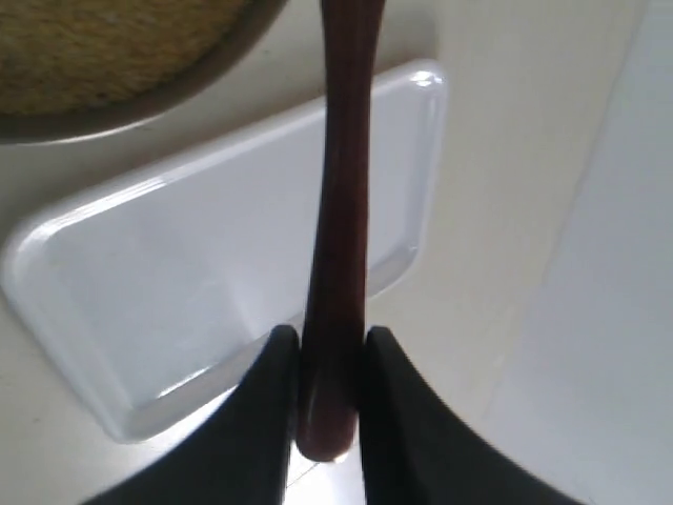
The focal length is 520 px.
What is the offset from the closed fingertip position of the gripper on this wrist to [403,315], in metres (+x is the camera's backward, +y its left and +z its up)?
(-0.379, -0.067, -0.050)

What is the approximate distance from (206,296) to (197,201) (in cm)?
6.9

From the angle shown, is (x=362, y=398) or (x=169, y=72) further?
(x=169, y=72)

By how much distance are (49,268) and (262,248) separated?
0.116 metres

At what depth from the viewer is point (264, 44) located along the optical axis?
234 mm

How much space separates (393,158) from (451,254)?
0.582ft

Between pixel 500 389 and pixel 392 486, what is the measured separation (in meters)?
0.923

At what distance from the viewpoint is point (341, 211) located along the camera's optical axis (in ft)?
0.348

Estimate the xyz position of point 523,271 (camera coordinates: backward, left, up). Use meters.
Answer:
(-0.656, -0.238, -0.053)

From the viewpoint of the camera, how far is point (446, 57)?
0.319 meters

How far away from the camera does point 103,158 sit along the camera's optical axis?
0.215 metres

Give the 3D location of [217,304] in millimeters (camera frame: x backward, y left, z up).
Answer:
(-314, 71, -45)

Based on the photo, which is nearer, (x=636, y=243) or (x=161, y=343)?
(x=161, y=343)

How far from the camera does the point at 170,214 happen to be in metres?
0.253

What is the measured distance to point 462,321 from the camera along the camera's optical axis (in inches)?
24.45

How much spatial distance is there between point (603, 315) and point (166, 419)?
0.540 metres

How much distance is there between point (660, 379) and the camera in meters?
0.619

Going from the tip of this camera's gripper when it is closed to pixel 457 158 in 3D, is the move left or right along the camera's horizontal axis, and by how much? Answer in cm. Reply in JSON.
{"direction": "right", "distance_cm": 9.5}

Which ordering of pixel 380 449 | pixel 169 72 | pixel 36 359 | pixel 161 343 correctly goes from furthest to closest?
pixel 161 343, pixel 36 359, pixel 169 72, pixel 380 449

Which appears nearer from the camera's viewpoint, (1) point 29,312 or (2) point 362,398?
(2) point 362,398

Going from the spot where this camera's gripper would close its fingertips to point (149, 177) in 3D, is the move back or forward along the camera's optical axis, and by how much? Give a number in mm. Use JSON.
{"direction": "forward", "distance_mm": 109}

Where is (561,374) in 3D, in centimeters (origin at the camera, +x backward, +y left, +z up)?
(-76.7, -33.3, -21.1)

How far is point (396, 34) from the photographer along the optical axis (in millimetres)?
282

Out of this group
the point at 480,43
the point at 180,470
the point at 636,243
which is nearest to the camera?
the point at 180,470

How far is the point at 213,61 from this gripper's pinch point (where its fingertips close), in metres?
0.090

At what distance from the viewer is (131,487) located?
0.199ft

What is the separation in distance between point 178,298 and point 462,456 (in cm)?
24.1
